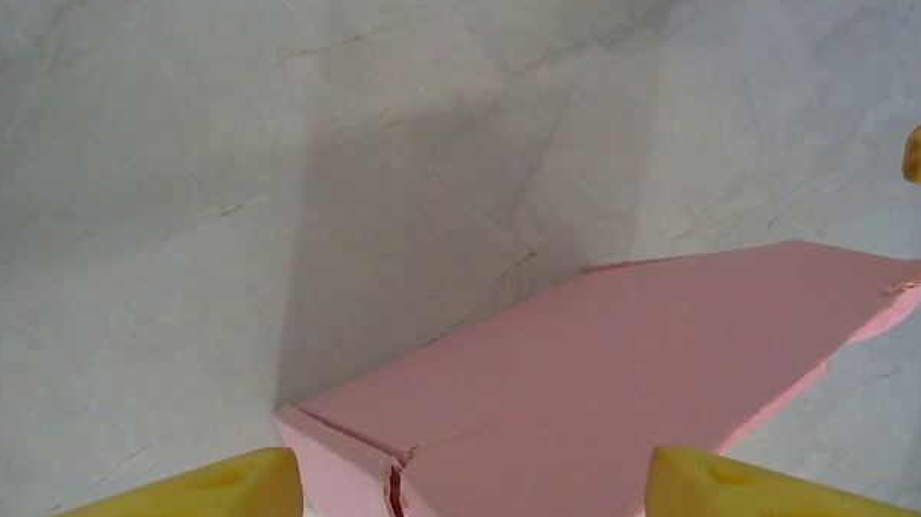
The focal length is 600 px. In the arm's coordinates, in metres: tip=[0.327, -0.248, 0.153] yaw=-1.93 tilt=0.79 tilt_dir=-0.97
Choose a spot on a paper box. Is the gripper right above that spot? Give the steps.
Paper box: pixel (474, 466)
Where the gripper would land: (369, 445)
Offset right in the image: about 0.013 m
Offset up in the image: about -0.003 m
Image right, in the arm's axes = (cos(yaw), sin(yaw)) = (cos(-1.93), sin(-1.93)) = (-0.352, -0.936)
Image up, in the arm's axes = (-sin(yaw), cos(yaw)) = (0.936, -0.352)
Move = offset right * image right + offset up * image up = 0.013 * (-0.352, -0.936) + (-0.003) * (0.936, -0.352) = (-0.007, -0.011) m
New position = tip + move = (0.327, -0.248) + (-0.007, -0.011) = (0.320, -0.259) m
Length of the move = sqrt((-0.007)^2 + (-0.011)^2) = 0.013 m
Lined up (within 0.02 m)? 0.013 < 0.02, so yes
